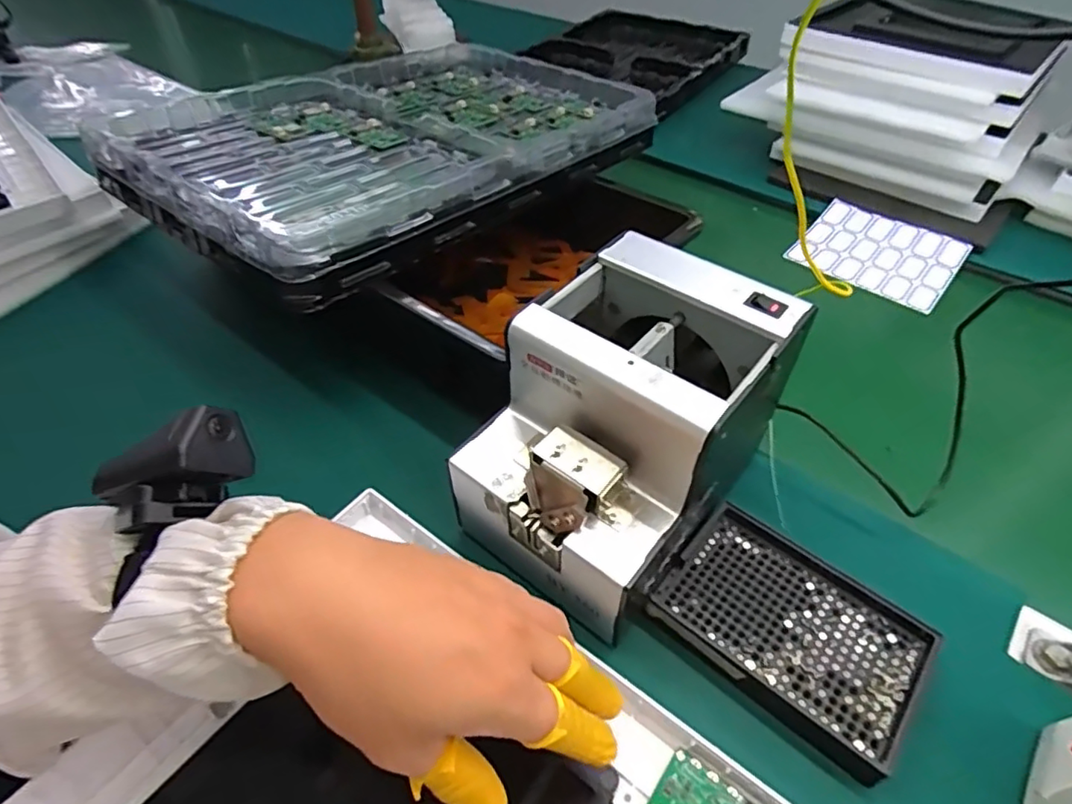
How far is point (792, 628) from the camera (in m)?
0.34
